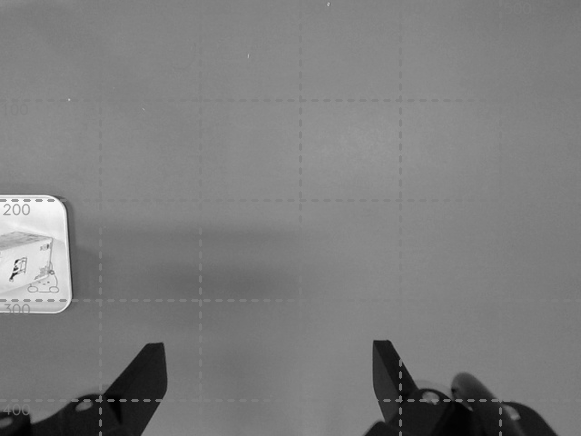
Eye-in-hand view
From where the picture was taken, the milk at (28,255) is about 58.8 centimeters away.
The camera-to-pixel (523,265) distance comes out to 61.3 centimeters.
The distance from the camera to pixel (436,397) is 10.5 centimeters.
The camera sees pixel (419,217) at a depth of 61.2 centimeters.
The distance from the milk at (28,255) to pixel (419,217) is 67.2 centimeters.
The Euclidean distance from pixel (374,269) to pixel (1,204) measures 68.8 centimeters.
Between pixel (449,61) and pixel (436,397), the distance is 61.4 centimeters.
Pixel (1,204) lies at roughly 63.6 centimeters from the camera.
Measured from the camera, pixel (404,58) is 58.5 centimeters away.
